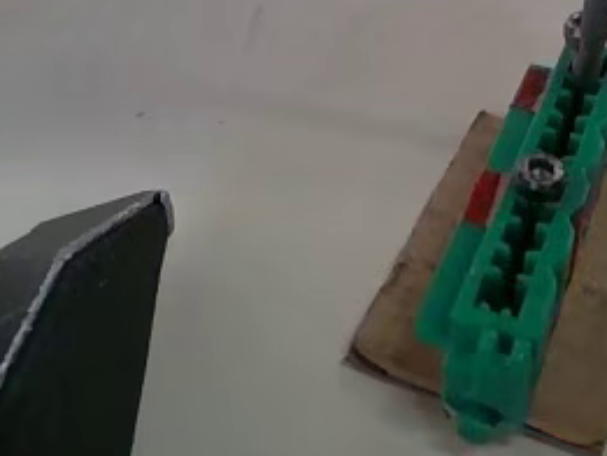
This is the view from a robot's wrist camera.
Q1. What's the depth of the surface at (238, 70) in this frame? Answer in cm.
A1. Approximately 12.5 cm.

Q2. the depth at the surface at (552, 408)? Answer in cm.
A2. It's about 9.0 cm away.

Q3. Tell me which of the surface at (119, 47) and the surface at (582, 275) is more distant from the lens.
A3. That would be the surface at (119, 47).

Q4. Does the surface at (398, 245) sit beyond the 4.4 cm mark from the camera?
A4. yes

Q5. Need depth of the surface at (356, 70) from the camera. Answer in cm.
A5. Close to 12.3 cm.

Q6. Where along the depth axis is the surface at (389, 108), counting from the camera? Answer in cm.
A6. Somewhere near 11.9 cm.

